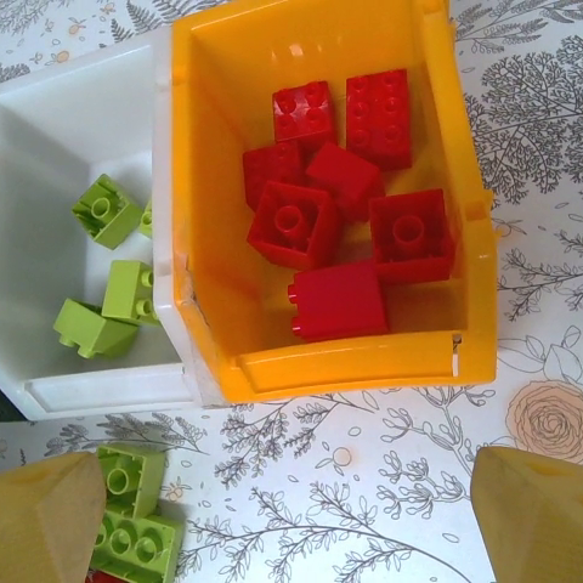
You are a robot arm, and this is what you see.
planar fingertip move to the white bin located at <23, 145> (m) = left by 0.148, then up by 0.033
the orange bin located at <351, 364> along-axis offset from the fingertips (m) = 0.101
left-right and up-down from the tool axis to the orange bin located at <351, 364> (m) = right by 0.030, then down by 0.043
